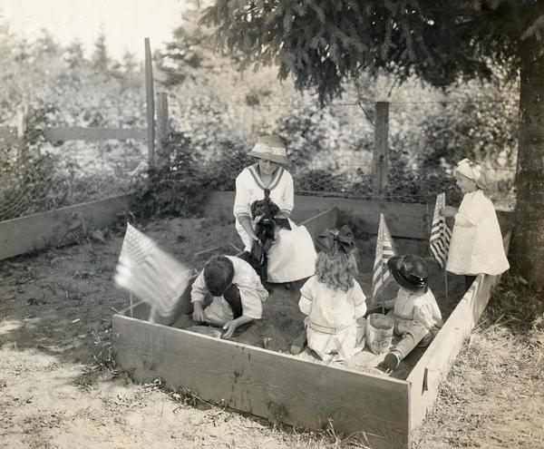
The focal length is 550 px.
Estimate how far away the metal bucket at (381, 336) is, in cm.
407.4
